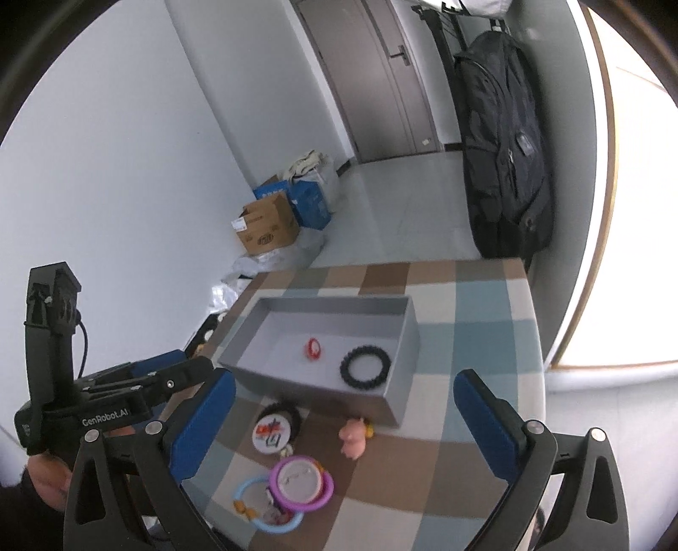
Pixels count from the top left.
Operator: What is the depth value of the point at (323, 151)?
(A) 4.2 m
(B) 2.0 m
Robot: B
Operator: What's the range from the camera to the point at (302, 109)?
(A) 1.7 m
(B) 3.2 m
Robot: A
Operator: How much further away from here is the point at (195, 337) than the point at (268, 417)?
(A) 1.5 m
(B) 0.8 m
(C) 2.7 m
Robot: B
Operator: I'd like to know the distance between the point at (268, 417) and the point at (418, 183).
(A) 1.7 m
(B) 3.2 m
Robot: A
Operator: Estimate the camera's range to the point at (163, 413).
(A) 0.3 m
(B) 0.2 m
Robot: A
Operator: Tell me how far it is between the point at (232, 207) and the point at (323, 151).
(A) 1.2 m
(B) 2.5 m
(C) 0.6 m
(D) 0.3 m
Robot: A
